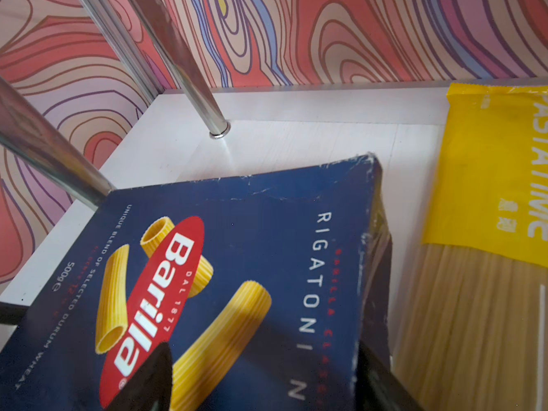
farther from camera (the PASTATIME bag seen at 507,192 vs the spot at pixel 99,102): The spot at pixel 99,102.
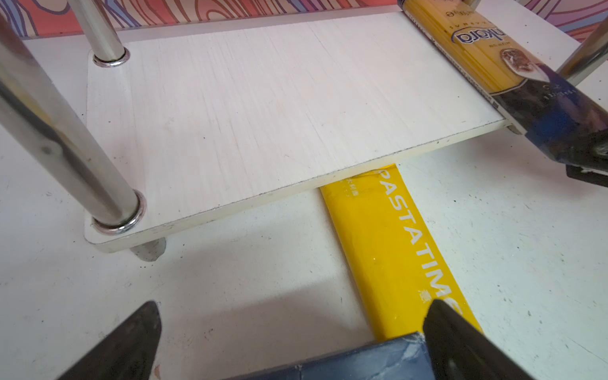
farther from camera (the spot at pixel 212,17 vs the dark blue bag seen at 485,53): The spot at pixel 212,17.
